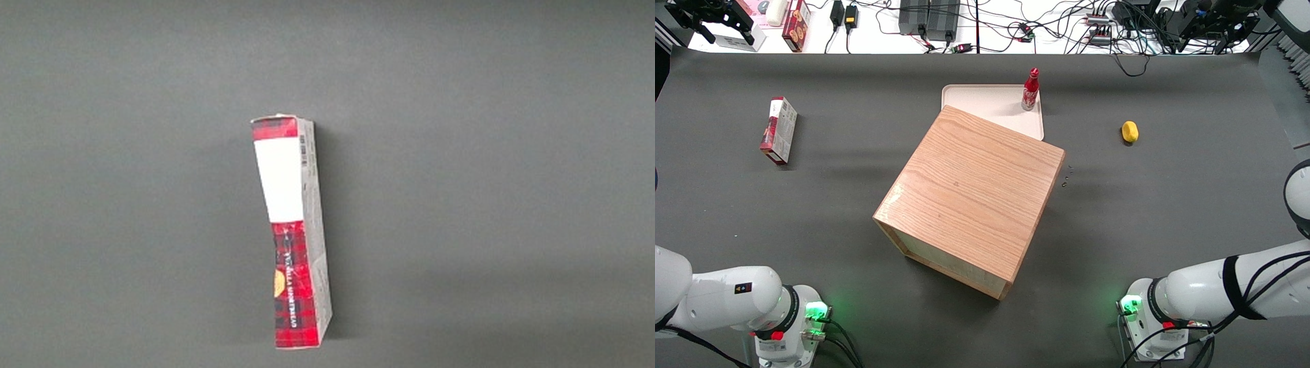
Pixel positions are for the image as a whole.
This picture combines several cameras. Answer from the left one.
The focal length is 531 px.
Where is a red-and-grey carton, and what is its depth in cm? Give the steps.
Position in the image: (295, 234)
Opposite edges: (281, 114), (307, 347)
Apparent size = √((307 - 281)² + (347 - 114)²) = 234 px
Actual size ≈ 21.5 cm
Depth = focal length · actual size / apparent size = 531 · 21.5 / 234 = 48.8 cm
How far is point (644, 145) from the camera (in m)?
0.518
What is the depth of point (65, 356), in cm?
55.9
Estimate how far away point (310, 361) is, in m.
0.566
